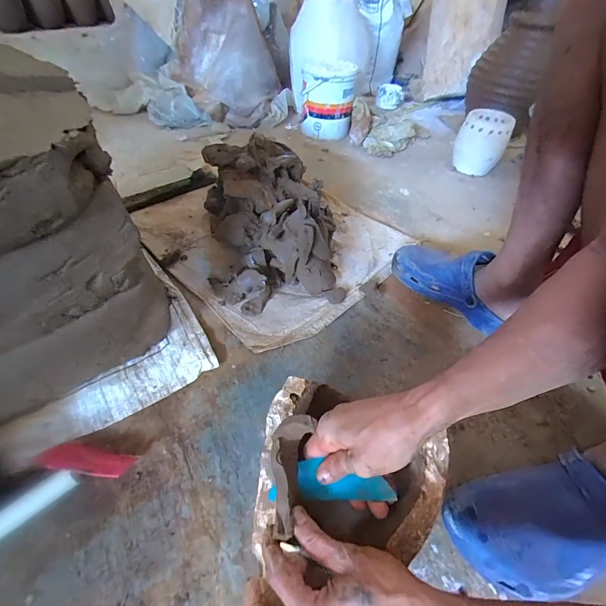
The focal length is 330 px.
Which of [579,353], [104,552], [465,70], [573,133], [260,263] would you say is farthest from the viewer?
[465,70]

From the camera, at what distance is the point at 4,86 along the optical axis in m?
0.362

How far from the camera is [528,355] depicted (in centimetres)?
28.3

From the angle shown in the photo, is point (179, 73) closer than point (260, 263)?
No

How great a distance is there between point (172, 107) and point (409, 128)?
0.808 m

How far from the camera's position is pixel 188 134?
112.9 cm

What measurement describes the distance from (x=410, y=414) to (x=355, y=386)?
0.774 ft

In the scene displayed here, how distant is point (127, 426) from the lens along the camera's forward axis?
452 mm

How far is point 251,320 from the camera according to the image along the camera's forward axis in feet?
1.918

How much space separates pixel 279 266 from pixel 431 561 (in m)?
0.484

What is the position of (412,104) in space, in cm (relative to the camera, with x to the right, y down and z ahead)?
(44.5, -80.8, 135.6)

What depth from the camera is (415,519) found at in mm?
322

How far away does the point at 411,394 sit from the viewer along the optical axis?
303 mm

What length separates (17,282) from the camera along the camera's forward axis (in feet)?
1.083

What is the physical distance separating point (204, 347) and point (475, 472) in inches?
16.73

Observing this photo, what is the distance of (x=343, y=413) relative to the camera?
323mm

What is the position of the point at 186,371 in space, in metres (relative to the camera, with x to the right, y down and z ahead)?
(-0.177, 0.104, 0.505)

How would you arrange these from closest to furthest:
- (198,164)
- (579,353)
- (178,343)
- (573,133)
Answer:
(579,353), (573,133), (178,343), (198,164)

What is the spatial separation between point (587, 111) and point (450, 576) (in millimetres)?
544

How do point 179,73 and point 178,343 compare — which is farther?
point 179,73

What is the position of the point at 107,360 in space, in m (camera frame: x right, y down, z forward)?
(-0.275, 0.081, 0.470)

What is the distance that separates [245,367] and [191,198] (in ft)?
1.719

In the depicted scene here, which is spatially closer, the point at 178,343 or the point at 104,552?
the point at 104,552
